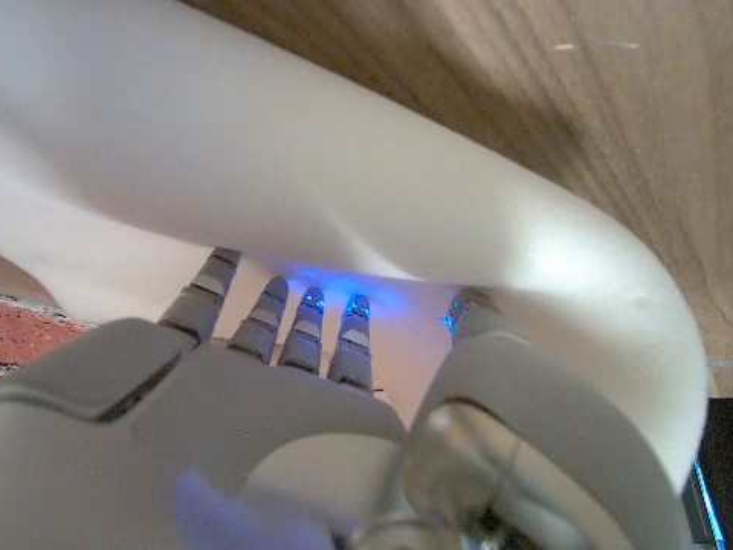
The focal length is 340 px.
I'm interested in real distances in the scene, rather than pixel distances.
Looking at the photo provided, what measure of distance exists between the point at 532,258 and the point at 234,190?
0.327 ft

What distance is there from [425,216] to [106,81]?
0.102m

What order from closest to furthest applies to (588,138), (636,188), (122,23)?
(122,23) → (588,138) → (636,188)

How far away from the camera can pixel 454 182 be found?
0.108 m

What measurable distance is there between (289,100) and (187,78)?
0.029 m

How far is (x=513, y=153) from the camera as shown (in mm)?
149

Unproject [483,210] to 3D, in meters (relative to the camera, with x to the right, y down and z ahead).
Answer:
(0.035, -0.018, 0.111)

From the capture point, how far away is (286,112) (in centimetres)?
9.8

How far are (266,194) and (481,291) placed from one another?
0.080 meters

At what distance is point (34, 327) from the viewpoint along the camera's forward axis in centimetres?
35.0

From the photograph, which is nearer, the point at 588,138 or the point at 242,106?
the point at 242,106

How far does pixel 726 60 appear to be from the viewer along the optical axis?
0.117 metres

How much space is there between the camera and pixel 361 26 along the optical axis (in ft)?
0.345

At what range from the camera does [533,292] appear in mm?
123

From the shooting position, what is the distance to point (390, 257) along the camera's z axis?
11.7 cm

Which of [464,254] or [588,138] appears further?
[588,138]

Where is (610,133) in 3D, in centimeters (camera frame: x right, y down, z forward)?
(9.0, -4.8, 14.0)

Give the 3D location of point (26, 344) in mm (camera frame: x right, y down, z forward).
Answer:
(-389, 73, 344)

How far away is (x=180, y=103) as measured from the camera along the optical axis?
9.6cm

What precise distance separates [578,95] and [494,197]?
0.164 ft

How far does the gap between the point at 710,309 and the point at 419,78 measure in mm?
290

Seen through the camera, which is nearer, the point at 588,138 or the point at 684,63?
the point at 684,63

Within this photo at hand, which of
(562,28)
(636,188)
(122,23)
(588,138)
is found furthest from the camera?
(636,188)
